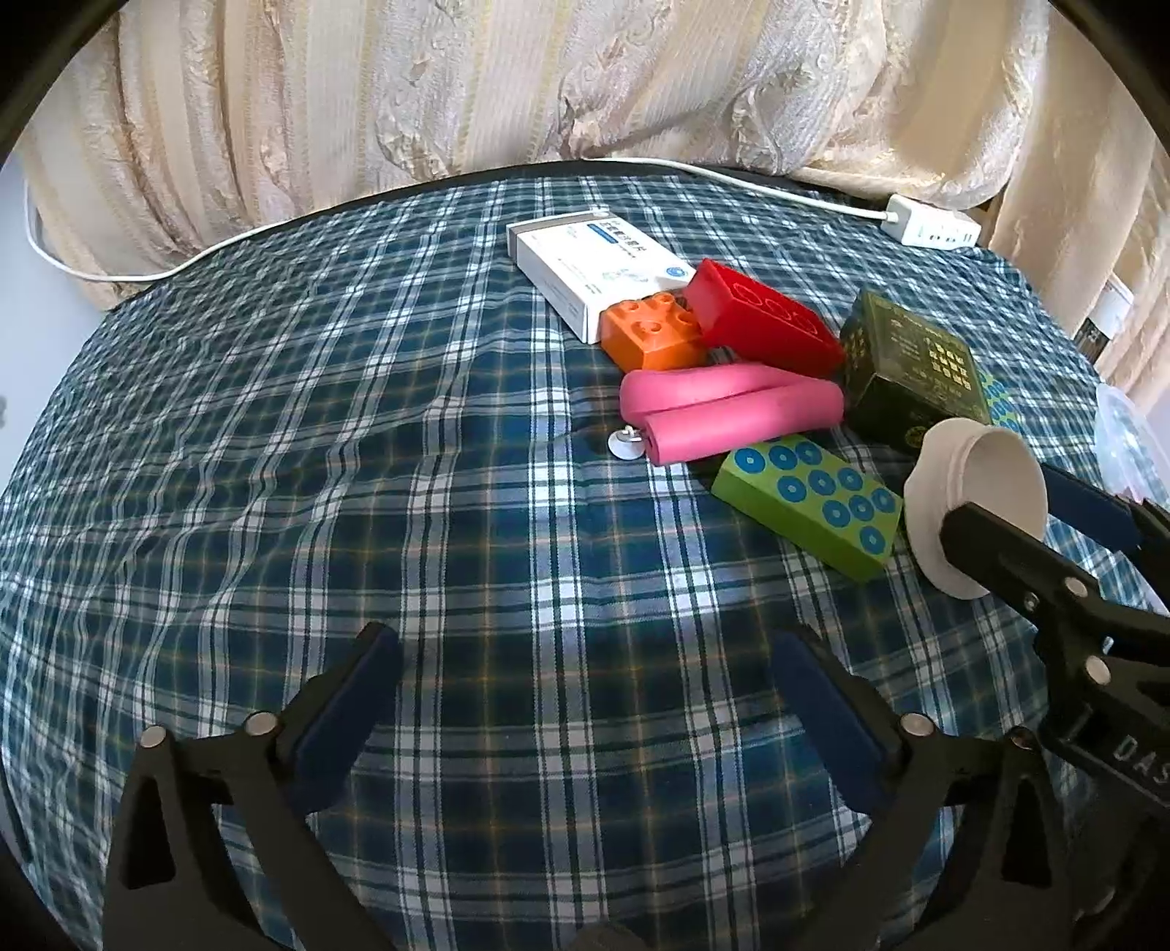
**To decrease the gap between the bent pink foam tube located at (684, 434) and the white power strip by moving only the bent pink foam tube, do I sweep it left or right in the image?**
Right

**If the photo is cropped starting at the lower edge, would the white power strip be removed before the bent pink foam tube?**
No

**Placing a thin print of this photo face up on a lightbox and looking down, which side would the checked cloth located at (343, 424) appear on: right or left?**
Left

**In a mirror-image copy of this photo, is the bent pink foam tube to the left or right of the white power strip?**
Right

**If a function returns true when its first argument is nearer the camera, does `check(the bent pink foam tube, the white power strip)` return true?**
Yes

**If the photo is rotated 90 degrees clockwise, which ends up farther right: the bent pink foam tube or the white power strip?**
The white power strip

